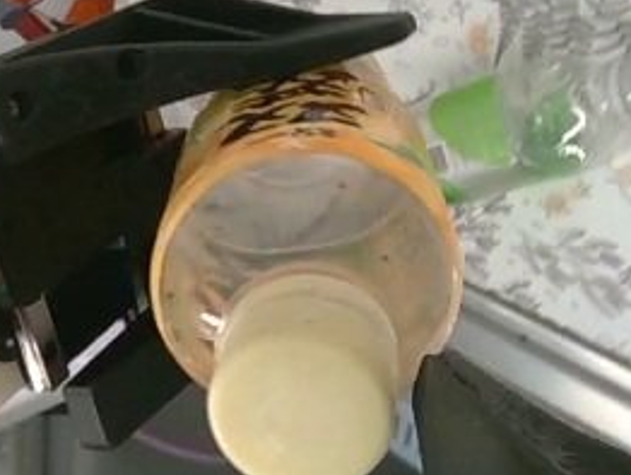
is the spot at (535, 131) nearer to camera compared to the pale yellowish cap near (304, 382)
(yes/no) no
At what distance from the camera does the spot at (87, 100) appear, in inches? 9.0 inches
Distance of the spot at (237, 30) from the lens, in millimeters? 264 millimeters
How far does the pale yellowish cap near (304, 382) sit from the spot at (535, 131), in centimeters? 32.9 centimeters
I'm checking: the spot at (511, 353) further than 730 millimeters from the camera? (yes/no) no
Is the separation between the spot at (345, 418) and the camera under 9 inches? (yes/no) yes
